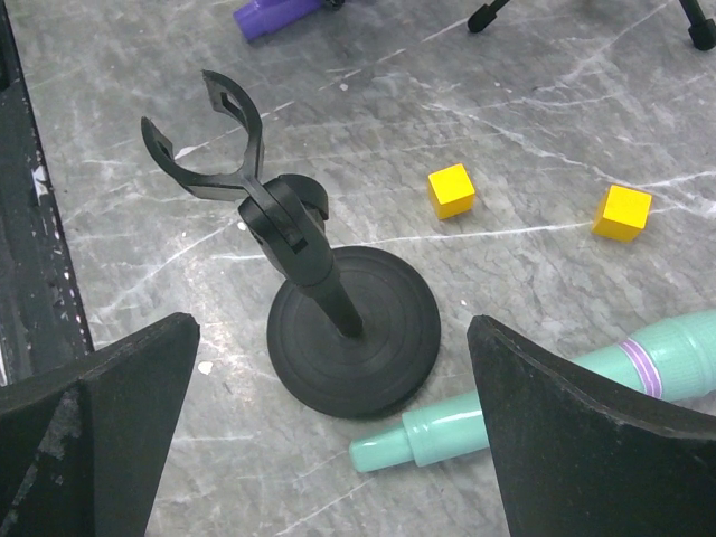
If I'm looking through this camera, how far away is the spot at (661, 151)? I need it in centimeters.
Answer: about 34.8 centimeters
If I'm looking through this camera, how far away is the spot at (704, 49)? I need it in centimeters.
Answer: about 36.8 centimeters
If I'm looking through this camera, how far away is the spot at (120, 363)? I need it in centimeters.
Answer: about 10.4 centimeters
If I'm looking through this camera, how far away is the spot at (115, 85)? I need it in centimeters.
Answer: about 42.6 centimeters
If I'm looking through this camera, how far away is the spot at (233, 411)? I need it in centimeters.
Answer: about 32.1 centimeters
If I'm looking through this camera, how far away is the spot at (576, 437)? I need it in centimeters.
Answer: about 8.0 centimeters
